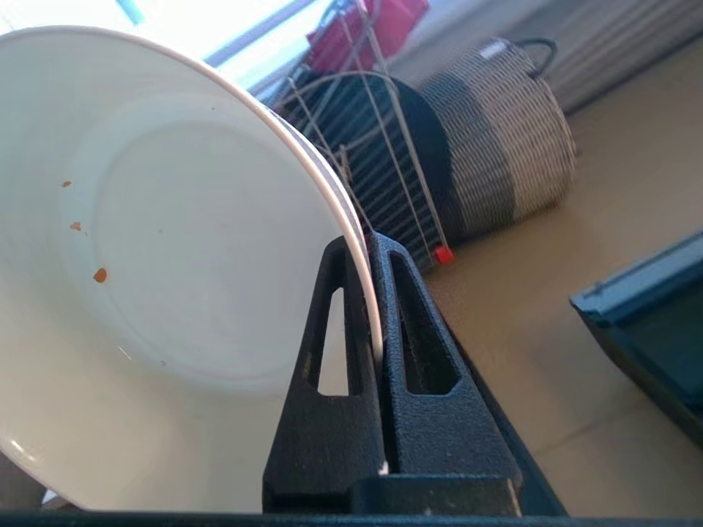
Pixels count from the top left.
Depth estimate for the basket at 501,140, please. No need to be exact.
around 1006 millimeters
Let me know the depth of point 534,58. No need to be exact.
around 1109 millimeters
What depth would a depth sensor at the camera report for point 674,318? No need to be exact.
around 700 millimeters
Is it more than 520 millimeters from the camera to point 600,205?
yes
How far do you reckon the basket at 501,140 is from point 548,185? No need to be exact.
around 152 millimeters
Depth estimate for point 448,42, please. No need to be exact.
around 1037 millimeters
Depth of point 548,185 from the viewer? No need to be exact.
around 1047 millimeters
